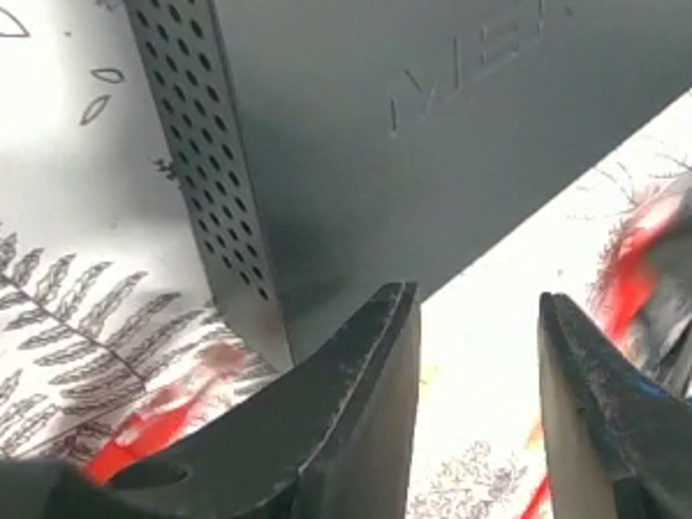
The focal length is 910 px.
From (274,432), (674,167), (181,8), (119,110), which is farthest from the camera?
(674,167)

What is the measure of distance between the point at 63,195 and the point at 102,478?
6.1cm

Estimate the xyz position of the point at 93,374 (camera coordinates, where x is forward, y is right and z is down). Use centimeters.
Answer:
(16.5, -4.2, 1.9)

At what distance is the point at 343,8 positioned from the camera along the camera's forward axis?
0.397ft

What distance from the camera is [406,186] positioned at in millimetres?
153

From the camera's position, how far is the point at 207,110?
0.12 metres

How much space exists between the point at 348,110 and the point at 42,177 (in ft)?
0.14

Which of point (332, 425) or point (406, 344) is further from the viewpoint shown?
point (406, 344)

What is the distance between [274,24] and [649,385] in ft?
0.21

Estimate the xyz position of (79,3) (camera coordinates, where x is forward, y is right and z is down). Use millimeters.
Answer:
(124, -35, -34)

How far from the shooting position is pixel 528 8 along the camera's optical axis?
0.491 feet

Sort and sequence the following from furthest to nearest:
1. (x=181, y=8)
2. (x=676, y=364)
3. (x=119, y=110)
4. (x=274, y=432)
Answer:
1. (x=676, y=364)
2. (x=119, y=110)
3. (x=181, y=8)
4. (x=274, y=432)

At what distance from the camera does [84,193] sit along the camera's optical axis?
0.14m

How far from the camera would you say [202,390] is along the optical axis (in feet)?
0.62

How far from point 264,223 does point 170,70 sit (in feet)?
0.08

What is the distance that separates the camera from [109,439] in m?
0.18

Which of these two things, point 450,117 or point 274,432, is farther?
point 450,117

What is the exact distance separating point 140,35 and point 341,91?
1.13 inches

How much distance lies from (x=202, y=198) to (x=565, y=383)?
0.07m

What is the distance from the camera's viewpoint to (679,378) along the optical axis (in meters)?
0.37

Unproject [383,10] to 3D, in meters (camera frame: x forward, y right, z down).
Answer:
(0.127, 0.005, -0.035)

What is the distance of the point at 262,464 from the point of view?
79 millimetres

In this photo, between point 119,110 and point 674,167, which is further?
point 674,167
